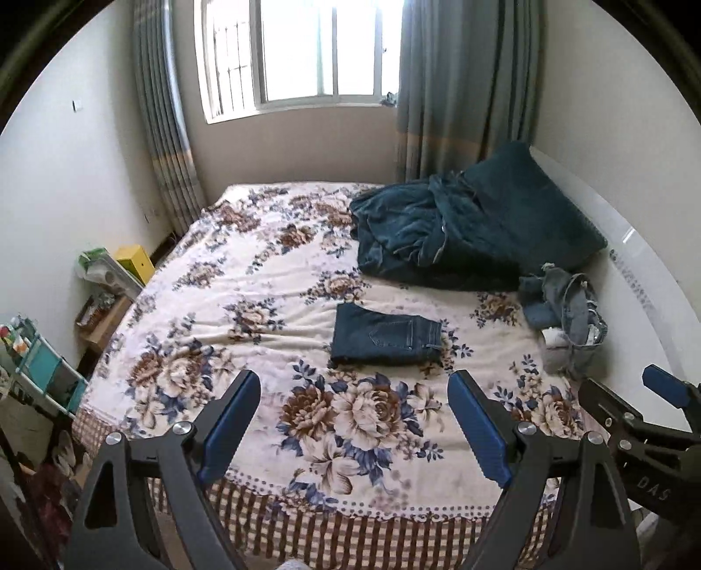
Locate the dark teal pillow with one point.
<530, 206>
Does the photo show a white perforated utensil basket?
No.
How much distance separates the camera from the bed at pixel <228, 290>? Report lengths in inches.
35.4 inches.
